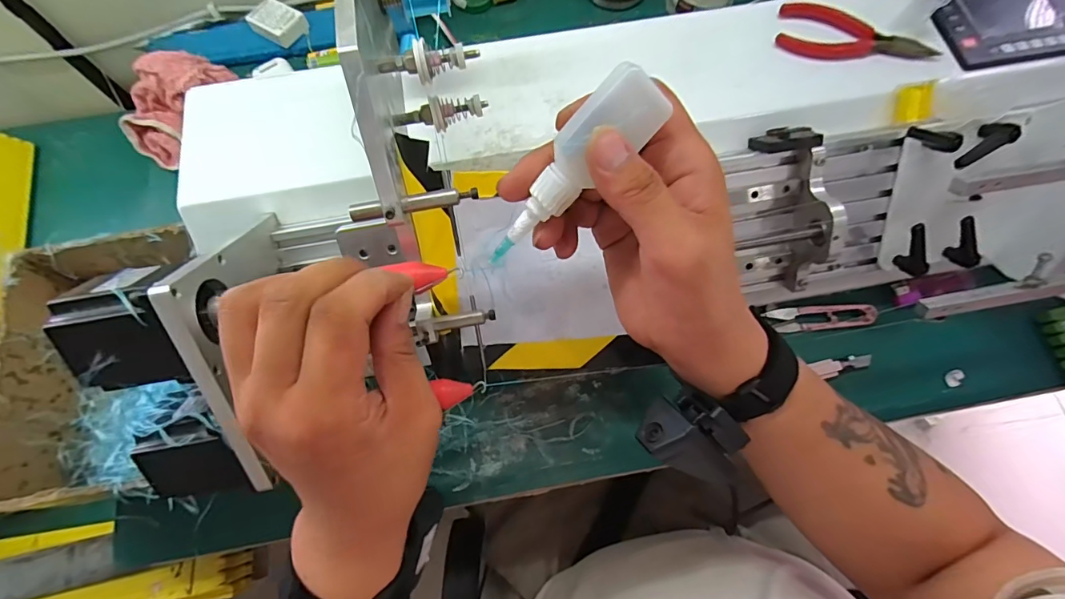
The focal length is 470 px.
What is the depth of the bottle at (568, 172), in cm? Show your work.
Opposite edges: (653, 81), (490, 263)
Real size: about 12.1 cm
Apparent size = sqrt((653 - 490)^2 + (263 - 81)^2) = 244 px
Depth = focal length * real size / apparent size = 470 * 12.1 / 244 = 23.3 cm
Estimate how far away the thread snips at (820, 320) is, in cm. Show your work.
Opposite edges: (769, 322), (878, 313)
Real size: about 10.1 cm
Apparent size = sqrt((878 - 769)^2 + (322 - 313)^2) = 109 px
Depth = focal length * real size / apparent size = 470 * 10.1 / 109 = 43.6 cm
